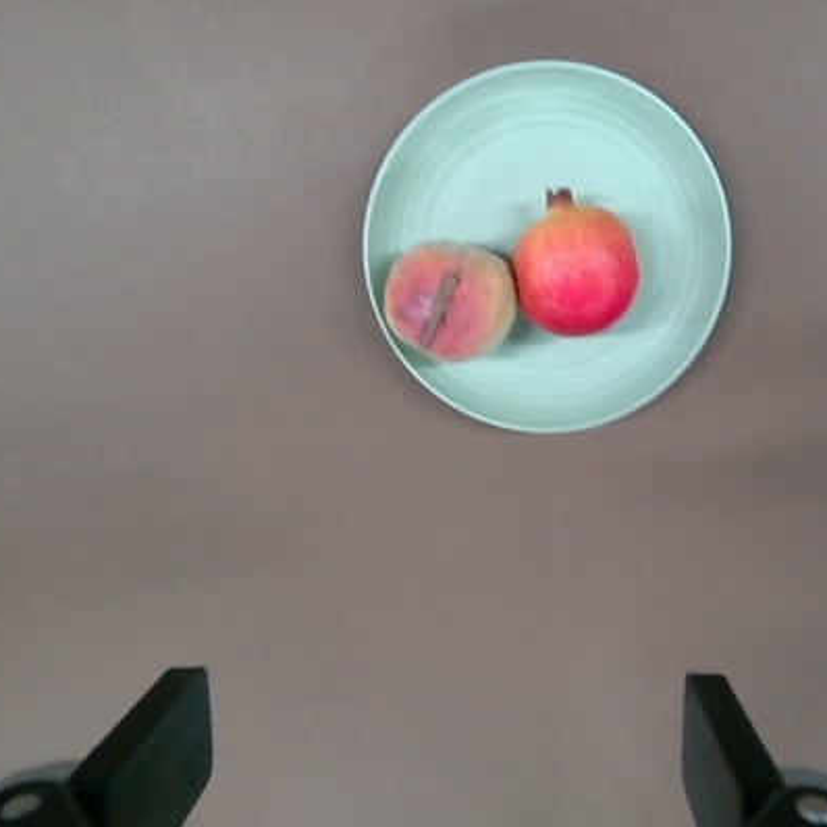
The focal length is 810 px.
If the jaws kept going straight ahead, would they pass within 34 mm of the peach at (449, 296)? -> No.
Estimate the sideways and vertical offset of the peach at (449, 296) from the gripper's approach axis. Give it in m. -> left: 0.018, then up: 0.083
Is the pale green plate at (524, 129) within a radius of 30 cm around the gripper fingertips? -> No.
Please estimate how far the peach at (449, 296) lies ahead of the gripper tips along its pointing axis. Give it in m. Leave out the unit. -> 0.288
